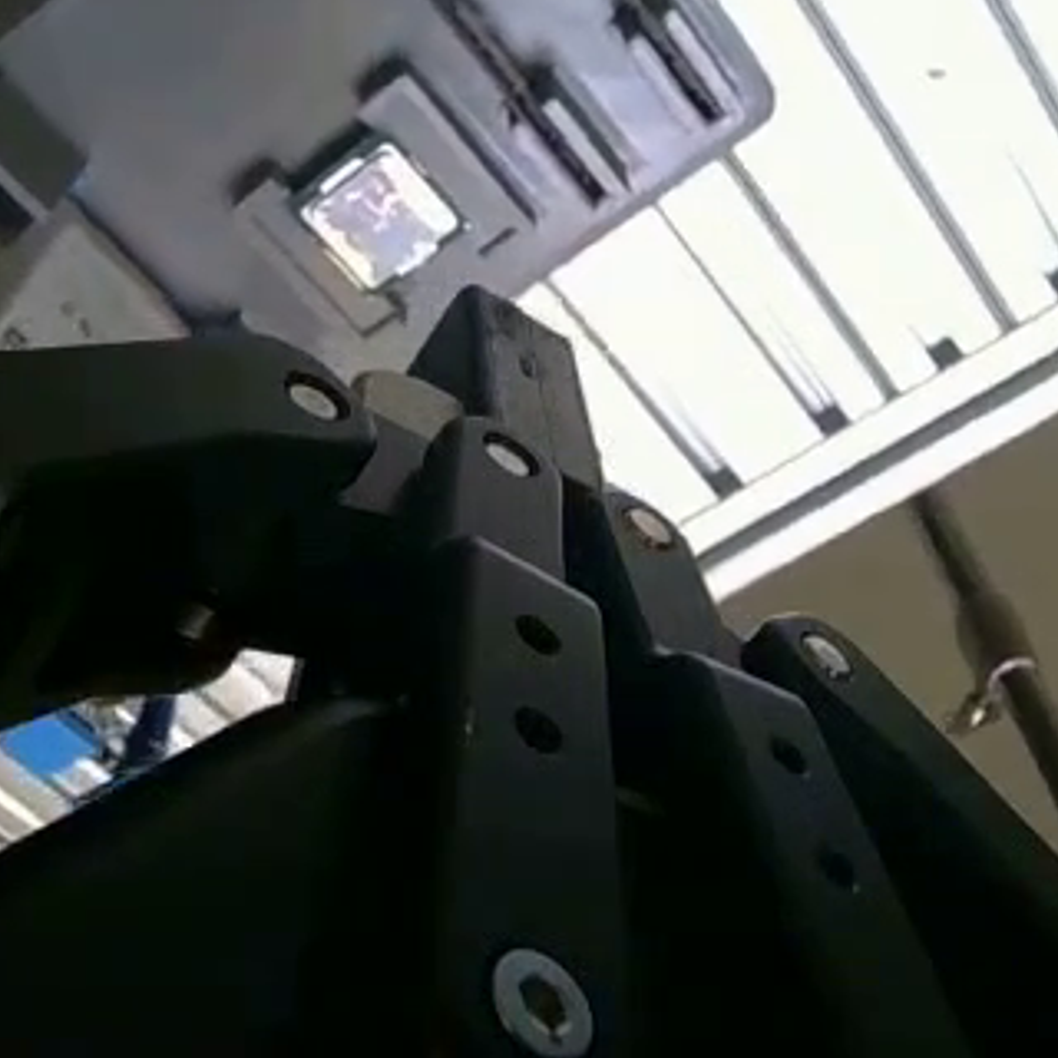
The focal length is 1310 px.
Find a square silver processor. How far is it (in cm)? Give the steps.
Pixel: (378, 213)
Opposite edges: (339, 167), (421, 266)
Apparent size = sqrt((421 - 339)^2 + (266 - 167)^2) = 129 px
Real size ≈ 3.5 cm
Distance = focal length * real size / apparent size = 1310 * 3.5 / 129 = 35.5 cm
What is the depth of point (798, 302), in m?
0.39
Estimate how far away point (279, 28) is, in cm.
34.0
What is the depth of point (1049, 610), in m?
1.35
